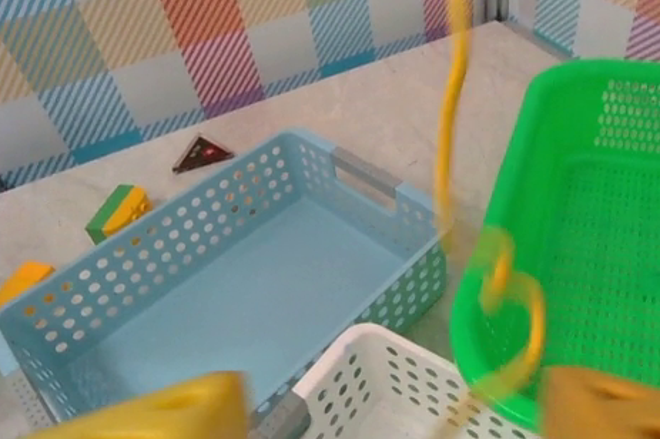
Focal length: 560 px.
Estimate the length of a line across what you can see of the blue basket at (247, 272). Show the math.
Physical size ≈ 29.8 cm
Edge pixels: (28, 415), (413, 189)
Size in the image = √((413 - 28)² + (415 - 189)²) = 446 px
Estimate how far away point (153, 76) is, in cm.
71.0
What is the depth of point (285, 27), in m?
0.753
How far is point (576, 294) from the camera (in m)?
0.454
